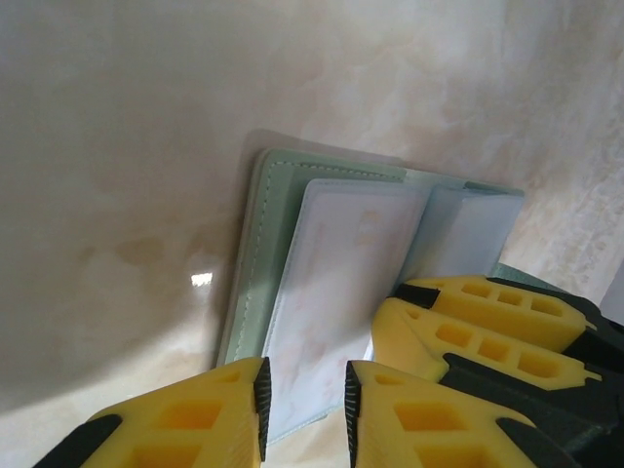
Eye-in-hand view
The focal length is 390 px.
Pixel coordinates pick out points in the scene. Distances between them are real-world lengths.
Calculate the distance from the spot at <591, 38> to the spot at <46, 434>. Approximately 26.2 cm.
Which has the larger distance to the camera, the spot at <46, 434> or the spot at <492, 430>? The spot at <46, 434> is more distant.
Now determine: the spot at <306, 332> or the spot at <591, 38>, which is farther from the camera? It would be the spot at <591, 38>.
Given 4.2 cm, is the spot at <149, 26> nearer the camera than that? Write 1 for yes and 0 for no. 0
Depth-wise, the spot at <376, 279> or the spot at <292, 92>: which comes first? The spot at <292, 92> is nearer.
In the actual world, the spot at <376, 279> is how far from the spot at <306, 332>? About 3.2 cm, straight-line.
